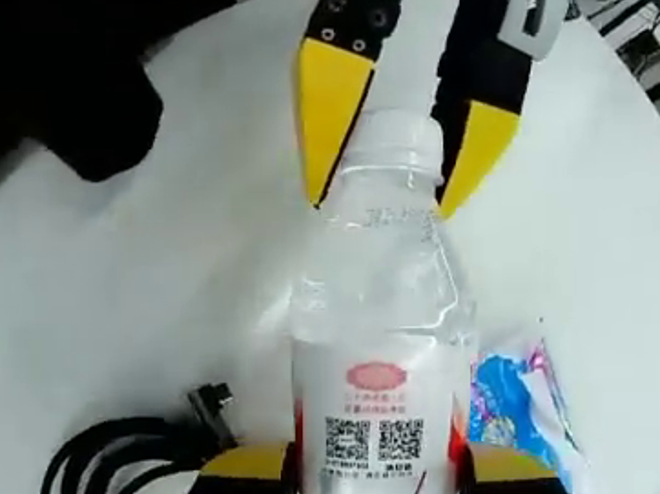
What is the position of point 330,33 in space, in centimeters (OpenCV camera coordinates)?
(-0.1, -5.9, 9.6)

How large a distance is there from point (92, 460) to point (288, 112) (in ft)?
0.69

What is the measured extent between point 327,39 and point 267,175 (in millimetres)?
109

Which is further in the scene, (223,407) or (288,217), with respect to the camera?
(288,217)

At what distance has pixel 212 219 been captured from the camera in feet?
0.60

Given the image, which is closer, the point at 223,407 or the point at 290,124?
the point at 223,407

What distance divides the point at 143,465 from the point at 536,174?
0.32m

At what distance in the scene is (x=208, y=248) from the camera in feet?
0.59

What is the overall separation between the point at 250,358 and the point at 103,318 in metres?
0.07

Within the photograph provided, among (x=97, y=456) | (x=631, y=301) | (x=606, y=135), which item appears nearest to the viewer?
(x=97, y=456)

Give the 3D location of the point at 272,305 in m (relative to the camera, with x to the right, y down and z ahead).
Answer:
(-0.028, 0.028, 0.182)

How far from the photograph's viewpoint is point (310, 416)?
0.308 feet

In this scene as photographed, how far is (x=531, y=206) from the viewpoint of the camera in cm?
25.3

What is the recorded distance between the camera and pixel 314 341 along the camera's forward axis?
0.09 meters

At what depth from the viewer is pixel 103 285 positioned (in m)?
0.16

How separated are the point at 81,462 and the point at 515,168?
32.3 centimetres

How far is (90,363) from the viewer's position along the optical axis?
0.15 metres

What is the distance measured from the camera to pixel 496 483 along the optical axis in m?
0.07

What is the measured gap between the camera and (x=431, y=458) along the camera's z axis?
8.6 cm

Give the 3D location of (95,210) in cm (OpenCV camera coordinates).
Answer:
(-11.9, -2.0, 16.8)

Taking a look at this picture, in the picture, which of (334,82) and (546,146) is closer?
(334,82)

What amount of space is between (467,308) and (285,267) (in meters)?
0.11

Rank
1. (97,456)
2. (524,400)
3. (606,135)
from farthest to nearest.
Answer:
(606,135) > (524,400) > (97,456)
